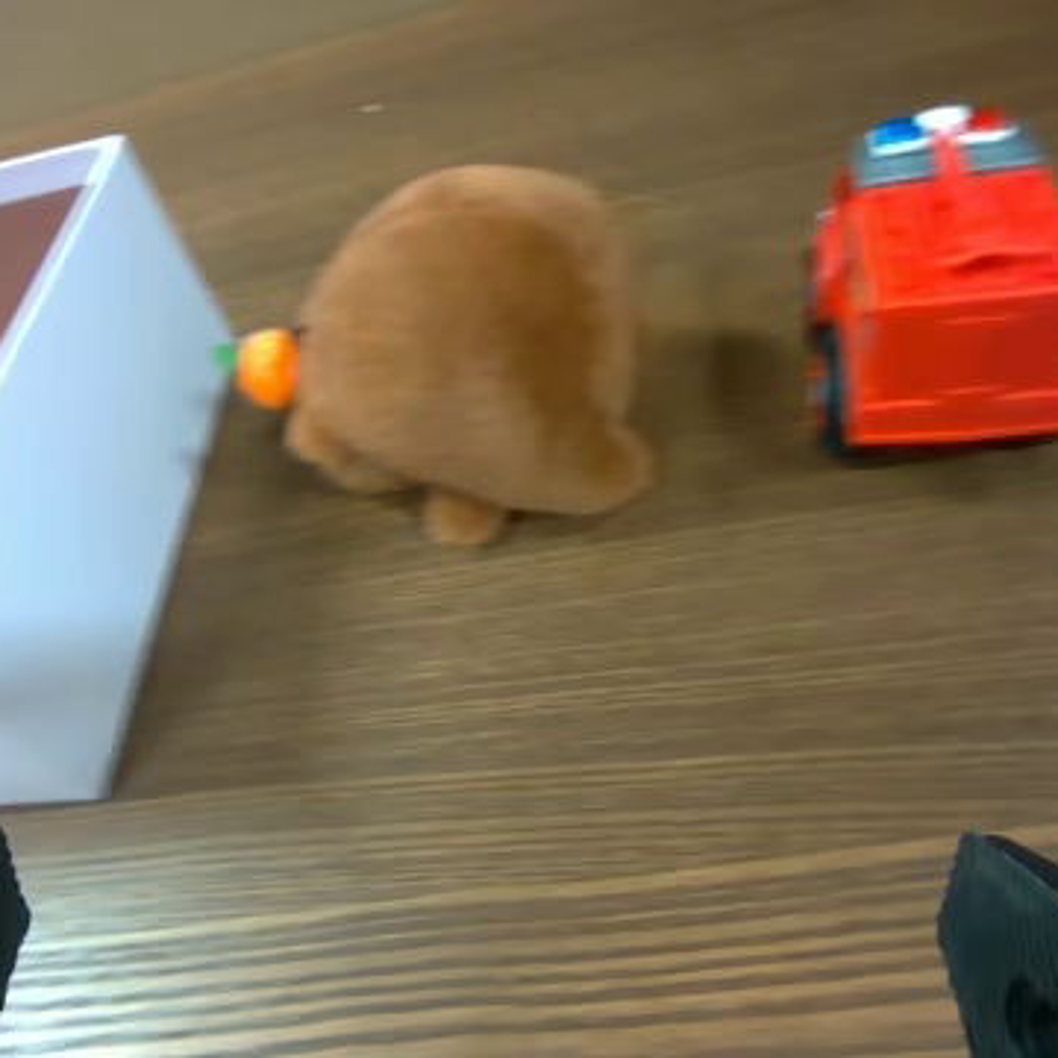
Sweeping the red fire truck at <953, 283> away from the brown plush at <471, 336> means moving it which way in the image, left or right?
(A) right (B) left
Answer: (A) right
So that the arms' paths don't cross, which object should the right-hand arm in the image handle, the red fire truck at <953, 283> or the brown plush at <471, 336>?
(A) the brown plush (B) the red fire truck
Answer: (B) the red fire truck
